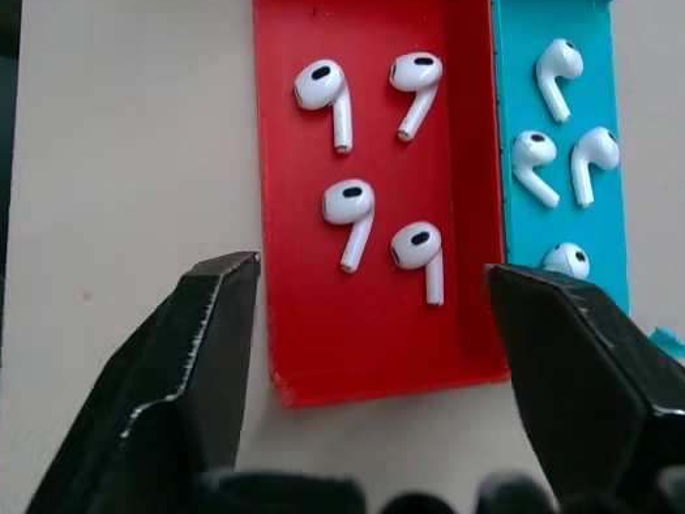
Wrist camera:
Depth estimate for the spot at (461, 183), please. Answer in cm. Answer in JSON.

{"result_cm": 19}

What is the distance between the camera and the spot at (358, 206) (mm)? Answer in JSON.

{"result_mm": 178}

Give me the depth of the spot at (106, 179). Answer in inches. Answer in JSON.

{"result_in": 7}

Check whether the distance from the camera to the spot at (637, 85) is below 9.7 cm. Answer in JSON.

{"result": false}

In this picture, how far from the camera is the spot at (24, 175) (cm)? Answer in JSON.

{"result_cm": 16}

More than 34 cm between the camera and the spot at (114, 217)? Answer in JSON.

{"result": false}

